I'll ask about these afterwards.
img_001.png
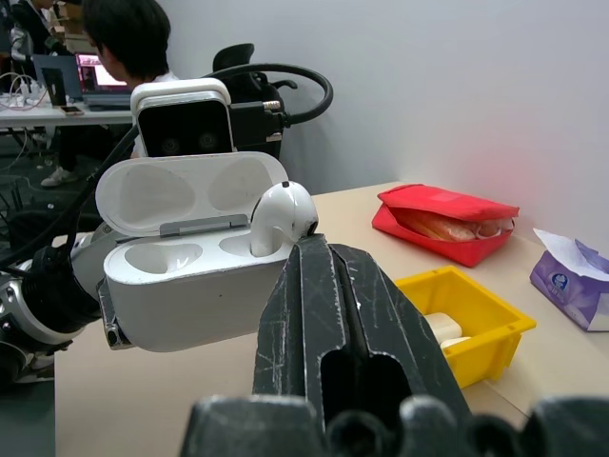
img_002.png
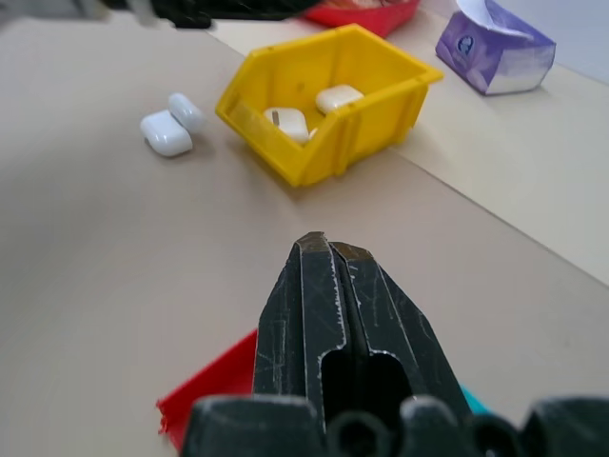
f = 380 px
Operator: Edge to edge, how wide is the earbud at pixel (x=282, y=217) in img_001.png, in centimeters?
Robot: 1.5cm
